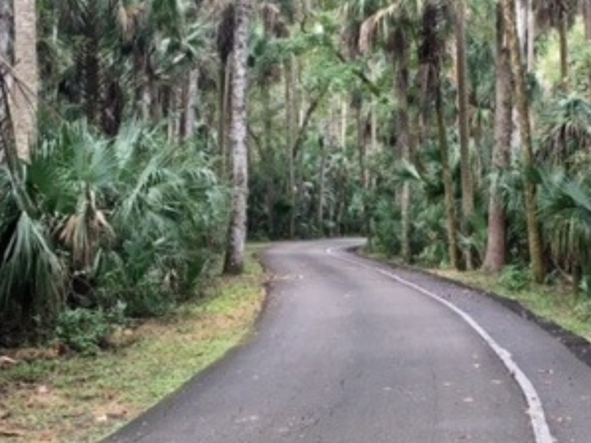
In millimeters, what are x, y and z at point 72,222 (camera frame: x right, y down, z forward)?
(-2832, 10, 11541)

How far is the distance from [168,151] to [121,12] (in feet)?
46.1

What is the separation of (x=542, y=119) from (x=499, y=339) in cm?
998

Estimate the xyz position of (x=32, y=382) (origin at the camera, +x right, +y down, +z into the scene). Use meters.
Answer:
(-2.82, 1.73, 9.81)

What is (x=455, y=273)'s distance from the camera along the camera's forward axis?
24.0 m

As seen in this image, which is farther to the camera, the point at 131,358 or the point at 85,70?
the point at 85,70

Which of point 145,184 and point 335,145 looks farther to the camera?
point 335,145

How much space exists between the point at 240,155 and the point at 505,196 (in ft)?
22.1

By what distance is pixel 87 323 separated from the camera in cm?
1219

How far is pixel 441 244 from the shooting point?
2825 cm

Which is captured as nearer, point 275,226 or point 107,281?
point 107,281

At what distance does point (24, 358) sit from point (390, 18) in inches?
713

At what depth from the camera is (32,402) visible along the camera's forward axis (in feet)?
29.0

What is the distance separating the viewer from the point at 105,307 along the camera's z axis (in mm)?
13876

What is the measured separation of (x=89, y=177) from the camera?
1227cm

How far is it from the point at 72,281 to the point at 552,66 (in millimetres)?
44681

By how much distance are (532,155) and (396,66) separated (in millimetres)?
10880

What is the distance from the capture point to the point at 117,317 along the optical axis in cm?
1303

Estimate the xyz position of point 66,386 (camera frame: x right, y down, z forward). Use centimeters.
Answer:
(-242, 175, 966)

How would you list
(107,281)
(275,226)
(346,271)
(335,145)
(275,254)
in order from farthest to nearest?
(335,145), (275,226), (275,254), (346,271), (107,281)

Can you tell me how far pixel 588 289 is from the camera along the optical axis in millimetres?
15776

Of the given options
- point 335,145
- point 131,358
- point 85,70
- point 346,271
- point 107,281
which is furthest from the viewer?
point 335,145

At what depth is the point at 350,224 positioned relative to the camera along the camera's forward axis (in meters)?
63.8
